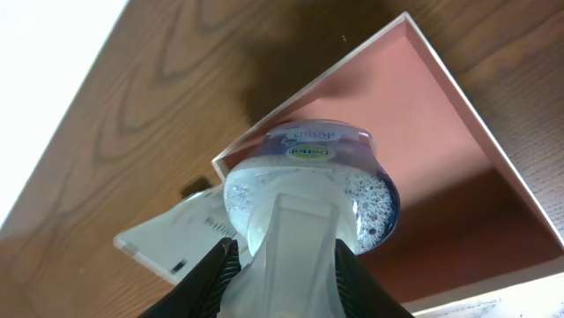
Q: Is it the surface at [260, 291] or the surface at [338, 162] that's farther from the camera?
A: the surface at [338, 162]
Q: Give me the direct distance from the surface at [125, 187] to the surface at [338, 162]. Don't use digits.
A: forty-four centimetres
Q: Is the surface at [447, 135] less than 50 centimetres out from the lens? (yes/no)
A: yes
